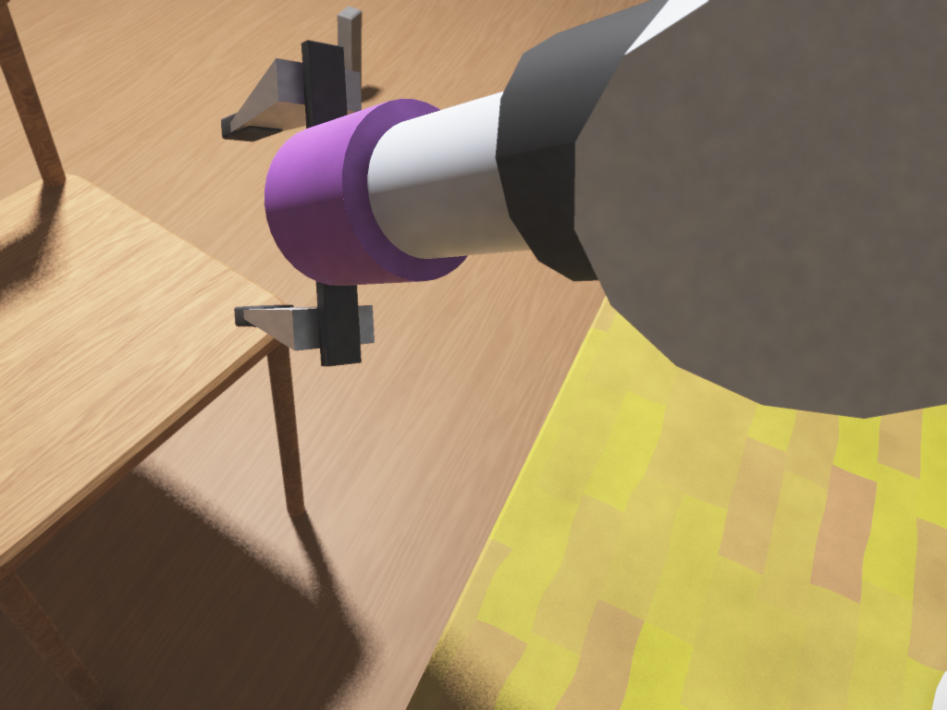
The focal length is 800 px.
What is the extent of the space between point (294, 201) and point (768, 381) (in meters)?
0.171

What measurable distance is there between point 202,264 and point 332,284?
743 mm

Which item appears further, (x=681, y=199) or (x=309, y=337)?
(x=309, y=337)

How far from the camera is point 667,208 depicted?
0.142m

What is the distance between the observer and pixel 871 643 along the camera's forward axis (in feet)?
1.238

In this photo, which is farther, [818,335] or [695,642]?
[695,642]

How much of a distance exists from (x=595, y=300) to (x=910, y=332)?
1555 millimetres

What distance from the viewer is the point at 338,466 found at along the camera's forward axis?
1350 millimetres

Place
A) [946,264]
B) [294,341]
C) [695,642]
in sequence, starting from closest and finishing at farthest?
[946,264]
[294,341]
[695,642]

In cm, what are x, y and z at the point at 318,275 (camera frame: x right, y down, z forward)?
(-5.6, -2.9, 28.8)

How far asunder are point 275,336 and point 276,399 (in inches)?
29.67

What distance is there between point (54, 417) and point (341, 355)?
642 millimetres

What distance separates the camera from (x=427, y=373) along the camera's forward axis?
150.1cm

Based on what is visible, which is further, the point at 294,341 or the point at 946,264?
the point at 294,341

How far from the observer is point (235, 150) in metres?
1.863

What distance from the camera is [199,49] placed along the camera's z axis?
2117 millimetres

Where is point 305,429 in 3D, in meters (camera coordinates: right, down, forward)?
(-0.292, 0.129, 1.390)

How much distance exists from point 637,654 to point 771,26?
1.013 ft

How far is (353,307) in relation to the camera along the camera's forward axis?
12.16 inches

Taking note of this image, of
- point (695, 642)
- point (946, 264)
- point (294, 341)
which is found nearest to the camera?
point (946, 264)

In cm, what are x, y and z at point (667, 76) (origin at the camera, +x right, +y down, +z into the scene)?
(3.1, -4.4, 12.6)

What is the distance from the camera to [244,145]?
187.7 cm

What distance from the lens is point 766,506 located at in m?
0.420
